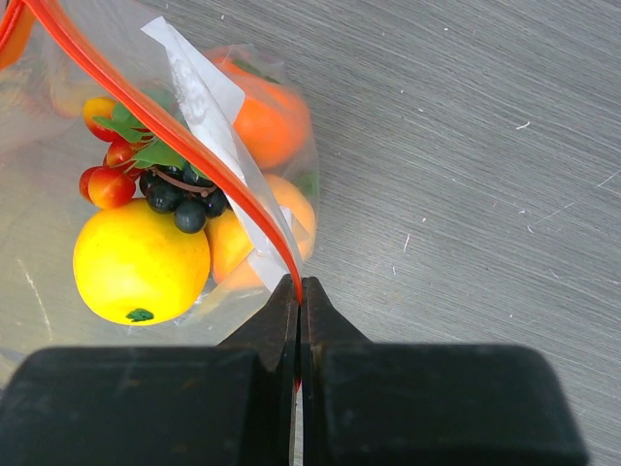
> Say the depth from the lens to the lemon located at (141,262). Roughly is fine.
208 mm.
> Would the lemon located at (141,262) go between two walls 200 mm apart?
Yes.
